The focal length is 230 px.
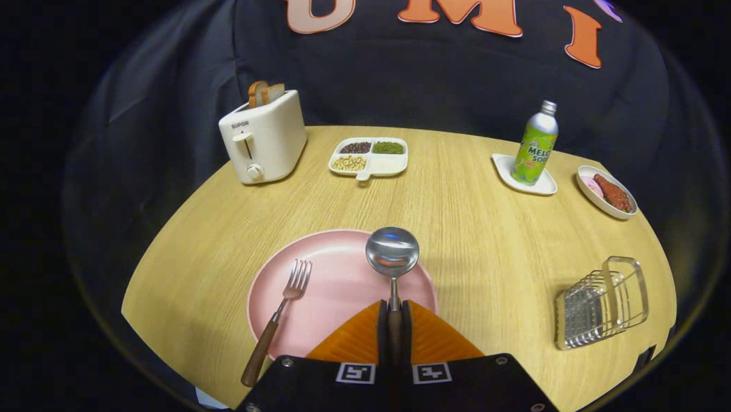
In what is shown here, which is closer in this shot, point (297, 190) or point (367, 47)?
point (297, 190)

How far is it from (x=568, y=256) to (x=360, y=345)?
33.6 cm

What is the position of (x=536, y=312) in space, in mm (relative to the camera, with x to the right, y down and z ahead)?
(195, 143, 183)

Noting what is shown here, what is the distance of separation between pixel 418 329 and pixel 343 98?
771 millimetres

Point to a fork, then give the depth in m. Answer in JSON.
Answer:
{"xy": [276, 320], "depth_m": 0.193}

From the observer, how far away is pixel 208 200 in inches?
15.92

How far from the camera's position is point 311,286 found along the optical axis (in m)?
0.25

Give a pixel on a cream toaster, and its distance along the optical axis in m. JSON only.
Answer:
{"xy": [262, 138], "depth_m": 0.352}

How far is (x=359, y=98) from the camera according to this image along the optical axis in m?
0.67

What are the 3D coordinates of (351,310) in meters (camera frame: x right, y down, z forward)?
(-0.018, 0.126, 0.221)

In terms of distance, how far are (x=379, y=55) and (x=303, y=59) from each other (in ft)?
0.88

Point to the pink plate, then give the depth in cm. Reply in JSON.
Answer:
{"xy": [334, 285], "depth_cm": 24.7}

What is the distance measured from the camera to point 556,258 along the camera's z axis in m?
0.23

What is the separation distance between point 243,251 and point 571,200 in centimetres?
60.4

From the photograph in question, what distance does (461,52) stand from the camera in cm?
46.3

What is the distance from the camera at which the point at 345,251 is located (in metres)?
0.28

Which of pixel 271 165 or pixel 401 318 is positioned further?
pixel 271 165

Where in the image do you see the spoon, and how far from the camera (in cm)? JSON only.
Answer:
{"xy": [392, 253], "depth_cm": 15.8}

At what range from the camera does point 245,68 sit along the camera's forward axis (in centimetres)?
64.5

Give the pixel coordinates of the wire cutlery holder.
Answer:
(601, 303)

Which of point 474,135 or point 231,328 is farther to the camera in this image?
point 474,135

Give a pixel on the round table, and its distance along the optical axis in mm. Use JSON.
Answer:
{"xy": [474, 229], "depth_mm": 304}

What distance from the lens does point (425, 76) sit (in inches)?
22.00
